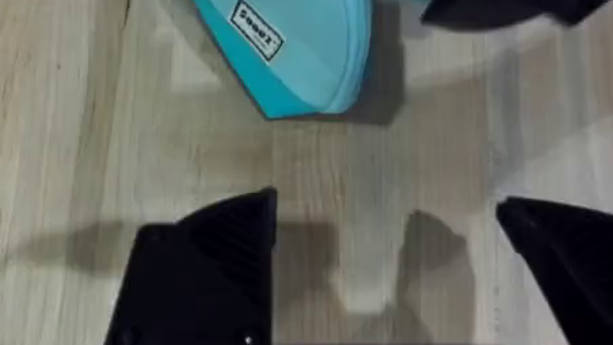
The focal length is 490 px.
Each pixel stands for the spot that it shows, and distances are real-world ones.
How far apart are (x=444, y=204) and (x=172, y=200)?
0.527ft

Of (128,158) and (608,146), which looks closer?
(128,158)

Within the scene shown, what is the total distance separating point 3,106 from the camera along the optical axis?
0.27 meters

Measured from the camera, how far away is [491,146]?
318 mm

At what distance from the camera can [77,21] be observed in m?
0.28

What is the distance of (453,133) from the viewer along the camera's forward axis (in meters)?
0.32

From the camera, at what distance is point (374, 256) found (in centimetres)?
28.8

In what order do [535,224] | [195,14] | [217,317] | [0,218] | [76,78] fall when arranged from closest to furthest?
1. [217,317]
2. [535,224]
3. [0,218]
4. [76,78]
5. [195,14]

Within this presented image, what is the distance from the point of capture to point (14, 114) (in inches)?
10.50

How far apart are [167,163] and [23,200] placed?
7.8 centimetres

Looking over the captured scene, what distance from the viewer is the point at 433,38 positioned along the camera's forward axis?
327 mm

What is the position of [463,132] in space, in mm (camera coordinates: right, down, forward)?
(98, -25, 316)

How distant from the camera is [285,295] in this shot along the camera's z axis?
27.3cm

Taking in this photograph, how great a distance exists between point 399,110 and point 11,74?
229 mm

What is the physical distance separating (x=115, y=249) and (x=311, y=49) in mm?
148

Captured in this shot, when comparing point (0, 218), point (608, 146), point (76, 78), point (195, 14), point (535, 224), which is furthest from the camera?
point (608, 146)

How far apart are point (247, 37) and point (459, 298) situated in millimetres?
191

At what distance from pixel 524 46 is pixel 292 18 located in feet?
0.58

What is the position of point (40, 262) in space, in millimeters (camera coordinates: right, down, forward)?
(-141, 48, 253)

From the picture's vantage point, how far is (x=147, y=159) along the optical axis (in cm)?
27.5

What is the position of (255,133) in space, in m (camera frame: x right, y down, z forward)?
(-0.030, -0.023, 0.291)

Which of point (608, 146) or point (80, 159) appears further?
point (608, 146)

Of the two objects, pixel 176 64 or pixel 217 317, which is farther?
pixel 176 64
